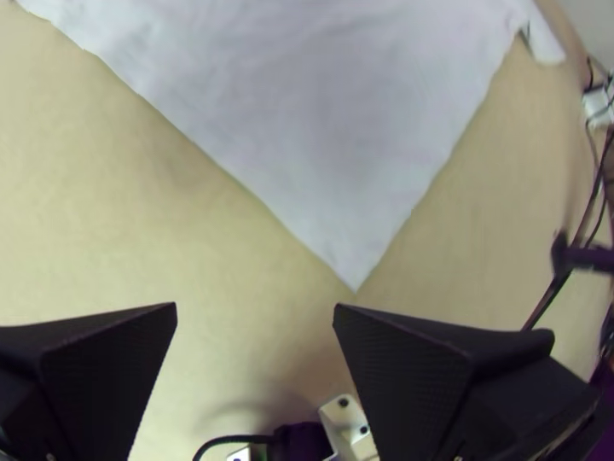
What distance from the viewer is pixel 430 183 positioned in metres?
0.213

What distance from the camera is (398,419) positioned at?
68mm

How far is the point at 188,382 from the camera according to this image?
0.579 feet

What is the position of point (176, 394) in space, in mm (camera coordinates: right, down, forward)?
(-90, 121, 174)

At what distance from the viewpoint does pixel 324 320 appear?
197 millimetres

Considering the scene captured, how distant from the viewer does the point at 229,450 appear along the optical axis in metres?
0.180

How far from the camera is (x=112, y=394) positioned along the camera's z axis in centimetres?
5.5

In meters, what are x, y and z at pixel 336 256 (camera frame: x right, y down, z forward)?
(0.020, 0.017, 0.197)

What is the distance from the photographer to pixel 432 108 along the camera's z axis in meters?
0.214

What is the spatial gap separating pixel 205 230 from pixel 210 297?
44 millimetres

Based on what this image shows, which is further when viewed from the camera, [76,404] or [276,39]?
[276,39]

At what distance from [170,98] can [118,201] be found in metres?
0.080

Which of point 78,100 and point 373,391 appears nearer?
point 373,391

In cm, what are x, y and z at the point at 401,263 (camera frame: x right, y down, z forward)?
(7.0, 2.4, 20.8)

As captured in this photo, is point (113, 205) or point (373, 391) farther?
point (113, 205)

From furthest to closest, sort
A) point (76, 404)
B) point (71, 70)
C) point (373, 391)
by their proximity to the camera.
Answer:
point (71, 70) > point (373, 391) > point (76, 404)

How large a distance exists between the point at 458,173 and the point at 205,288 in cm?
21.4

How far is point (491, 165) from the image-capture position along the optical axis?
22.9cm

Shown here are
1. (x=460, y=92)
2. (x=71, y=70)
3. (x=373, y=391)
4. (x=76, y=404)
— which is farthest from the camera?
(x=460, y=92)

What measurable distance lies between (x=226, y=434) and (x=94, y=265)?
163 mm

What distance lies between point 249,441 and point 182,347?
0.086 m

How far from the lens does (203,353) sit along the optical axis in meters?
0.179

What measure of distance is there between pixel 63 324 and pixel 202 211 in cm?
13.4
